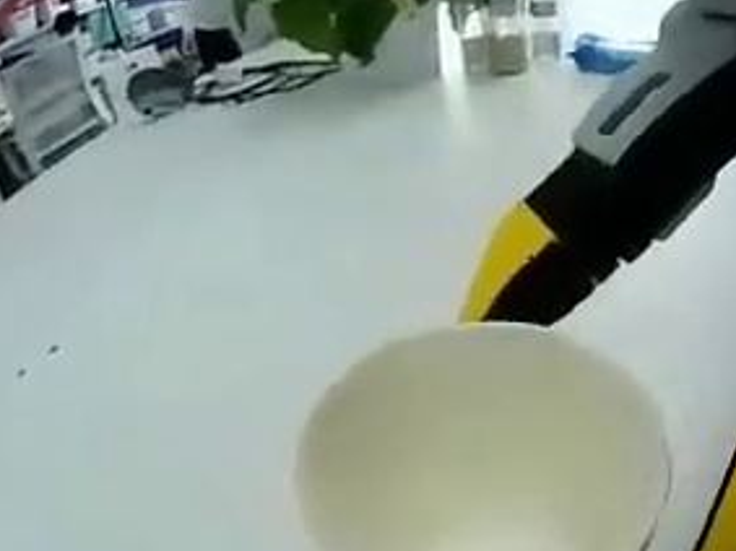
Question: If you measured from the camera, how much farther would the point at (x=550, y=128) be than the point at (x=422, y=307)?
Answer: about 194mm

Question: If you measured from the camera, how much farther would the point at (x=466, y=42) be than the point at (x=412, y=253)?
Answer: about 361mm

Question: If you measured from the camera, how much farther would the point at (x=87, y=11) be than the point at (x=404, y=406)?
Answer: about 3487mm

